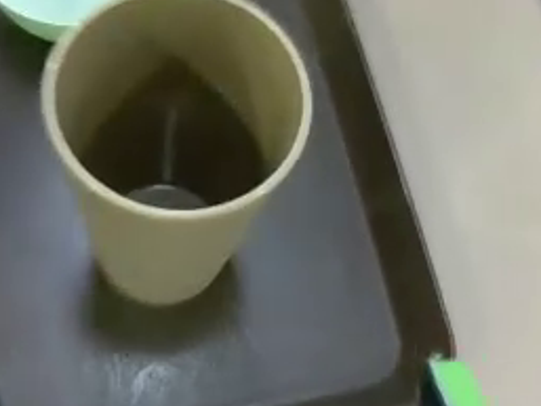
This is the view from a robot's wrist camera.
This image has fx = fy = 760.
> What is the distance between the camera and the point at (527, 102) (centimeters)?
It's roughly 47.3 cm from the lens.
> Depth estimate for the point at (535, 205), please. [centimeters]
About 44.5 cm.
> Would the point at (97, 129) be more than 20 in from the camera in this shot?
no
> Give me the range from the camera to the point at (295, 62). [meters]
Around 0.254 m.
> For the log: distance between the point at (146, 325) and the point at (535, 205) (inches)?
Roughly 9.5 in in a straight line.
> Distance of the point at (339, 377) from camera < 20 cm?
no
